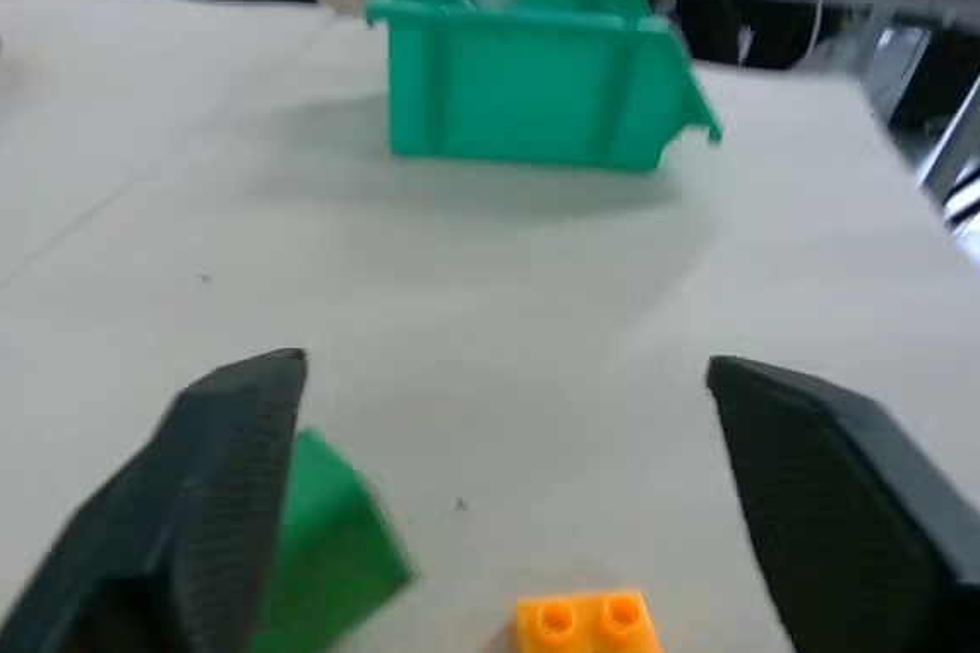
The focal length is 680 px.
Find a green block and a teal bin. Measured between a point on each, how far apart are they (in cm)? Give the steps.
Green block: pixel (338, 563), depth ≈ 13.4 cm
Teal bin: pixel (605, 71), depth ≈ 33.0 cm
Gap across the image ≈ 19.9 cm
Depth gap = 33.0 - 13.4 = 19.6 cm
Total distance = sqrt(gap across the image^2 + depth gap^2) = sqrt(19.9^2 + 19.6^2) = 27.9 cm
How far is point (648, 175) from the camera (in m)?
0.371
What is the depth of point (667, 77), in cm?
32.8
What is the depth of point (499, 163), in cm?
36.9
